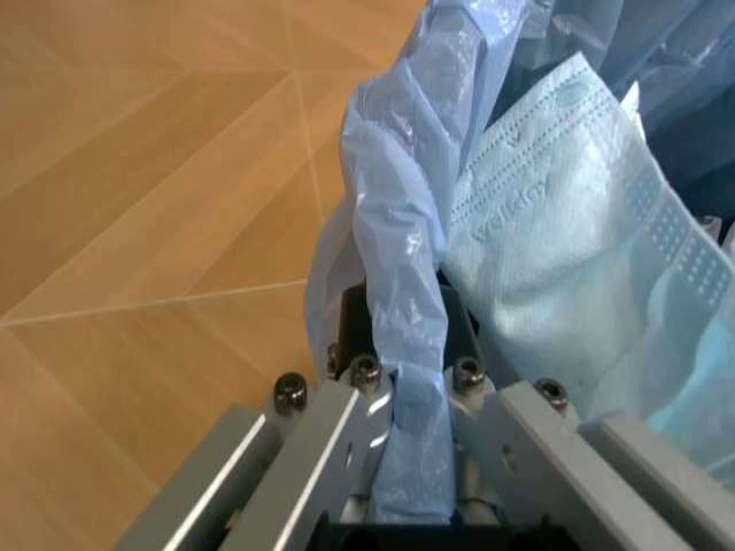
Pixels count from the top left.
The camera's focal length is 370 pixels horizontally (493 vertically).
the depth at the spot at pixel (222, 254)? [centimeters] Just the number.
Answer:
51.9
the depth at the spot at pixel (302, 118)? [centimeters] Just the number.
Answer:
68.1
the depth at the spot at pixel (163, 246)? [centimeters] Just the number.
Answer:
50.9
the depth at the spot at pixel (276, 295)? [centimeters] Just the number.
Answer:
50.3
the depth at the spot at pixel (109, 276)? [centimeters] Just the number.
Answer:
47.6
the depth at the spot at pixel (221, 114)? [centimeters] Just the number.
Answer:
65.1
